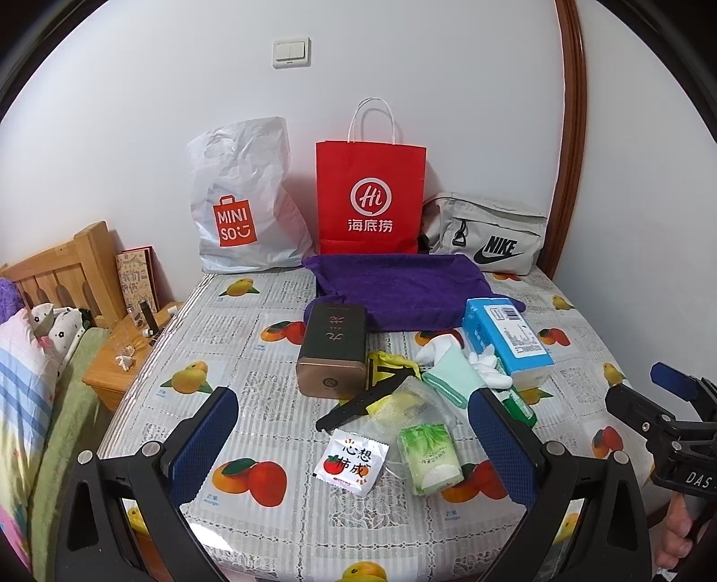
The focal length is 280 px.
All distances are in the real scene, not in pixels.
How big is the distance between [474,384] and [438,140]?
0.60m

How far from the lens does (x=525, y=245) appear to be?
0.59 meters

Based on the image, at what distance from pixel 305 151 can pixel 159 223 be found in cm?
48.6

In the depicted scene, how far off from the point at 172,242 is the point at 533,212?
40.26 inches

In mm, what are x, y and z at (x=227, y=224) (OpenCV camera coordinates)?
(-248, -171, 483)

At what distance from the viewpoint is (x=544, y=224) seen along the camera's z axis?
0.59 metres

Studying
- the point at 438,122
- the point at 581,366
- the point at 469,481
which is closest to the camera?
the point at 469,481

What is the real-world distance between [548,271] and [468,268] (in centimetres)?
45.4

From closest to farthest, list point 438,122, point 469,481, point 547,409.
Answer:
point 469,481 < point 547,409 < point 438,122

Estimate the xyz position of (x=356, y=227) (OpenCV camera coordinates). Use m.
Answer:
(0.006, -0.184, 0.587)

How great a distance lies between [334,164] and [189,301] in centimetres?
40.7

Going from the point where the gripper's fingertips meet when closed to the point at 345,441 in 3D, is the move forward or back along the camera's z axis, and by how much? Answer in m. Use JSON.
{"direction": "forward", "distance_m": 0.146}

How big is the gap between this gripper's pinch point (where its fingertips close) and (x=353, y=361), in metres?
0.18

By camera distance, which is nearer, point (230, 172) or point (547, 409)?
point (547, 409)

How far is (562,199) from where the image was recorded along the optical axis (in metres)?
0.62

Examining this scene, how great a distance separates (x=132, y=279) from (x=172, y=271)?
6.01 inches

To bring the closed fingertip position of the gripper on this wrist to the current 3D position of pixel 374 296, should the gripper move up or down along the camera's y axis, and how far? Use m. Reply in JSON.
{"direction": "up", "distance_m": 0.063}

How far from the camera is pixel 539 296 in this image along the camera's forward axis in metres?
0.56

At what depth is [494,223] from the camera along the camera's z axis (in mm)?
572

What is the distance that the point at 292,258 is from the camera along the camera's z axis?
22.62 inches

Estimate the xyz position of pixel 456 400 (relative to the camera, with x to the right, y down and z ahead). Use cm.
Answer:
(10.8, 9.4, 26.5)

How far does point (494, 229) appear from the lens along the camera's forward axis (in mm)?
574

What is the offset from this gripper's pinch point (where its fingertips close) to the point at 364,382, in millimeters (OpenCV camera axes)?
(12, 49, 185)

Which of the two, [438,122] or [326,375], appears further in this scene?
[438,122]

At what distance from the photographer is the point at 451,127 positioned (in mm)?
555

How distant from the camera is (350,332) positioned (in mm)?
345

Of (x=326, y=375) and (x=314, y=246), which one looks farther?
(x=314, y=246)
